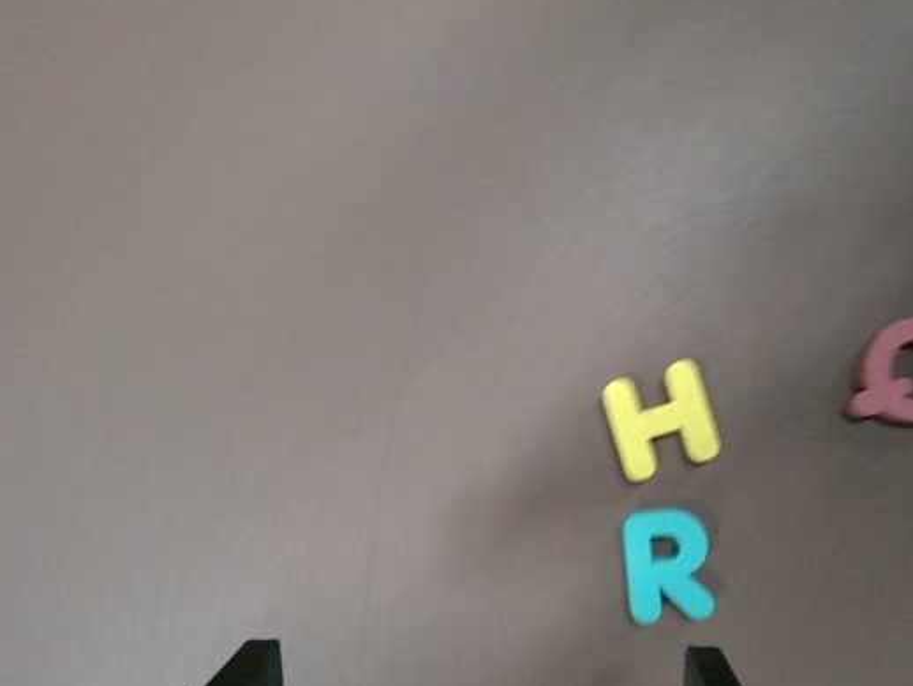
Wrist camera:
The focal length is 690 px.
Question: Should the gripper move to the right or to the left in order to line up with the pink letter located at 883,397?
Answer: right

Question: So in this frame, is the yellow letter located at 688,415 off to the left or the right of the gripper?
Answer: right

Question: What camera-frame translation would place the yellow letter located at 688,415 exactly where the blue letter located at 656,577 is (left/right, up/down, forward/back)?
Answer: left: 0.010 m, down: 0.050 m, forward: 0.000 m

